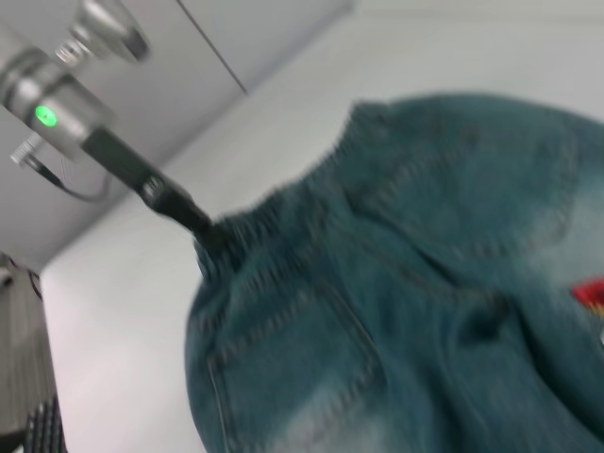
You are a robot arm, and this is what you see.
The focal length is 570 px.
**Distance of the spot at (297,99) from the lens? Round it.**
30 in.

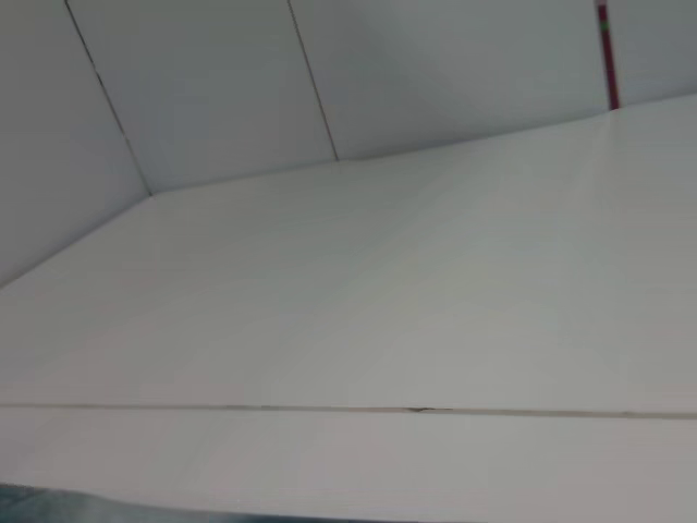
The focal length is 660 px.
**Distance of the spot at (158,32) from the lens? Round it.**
36 in.

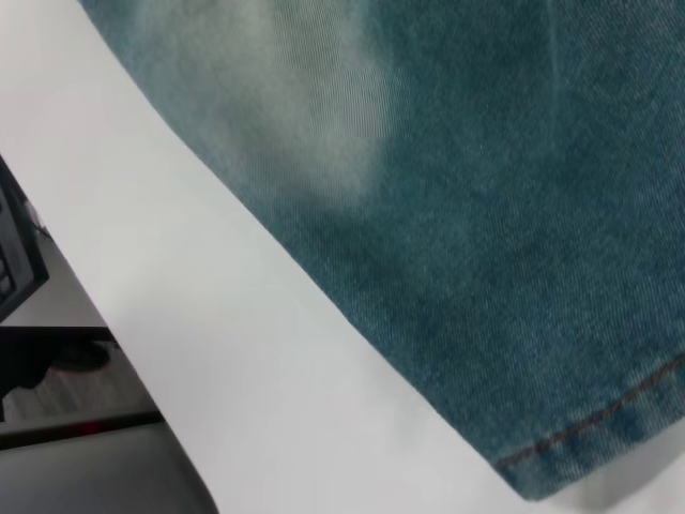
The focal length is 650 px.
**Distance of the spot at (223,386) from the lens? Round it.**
11 in.

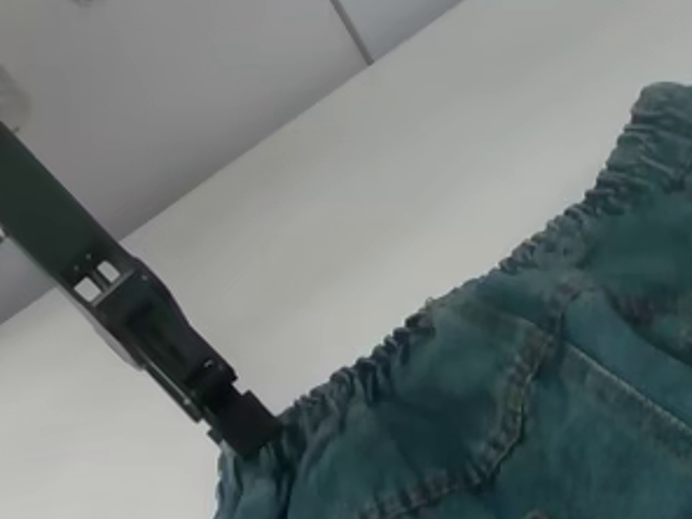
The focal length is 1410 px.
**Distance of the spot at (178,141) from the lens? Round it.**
34 in.

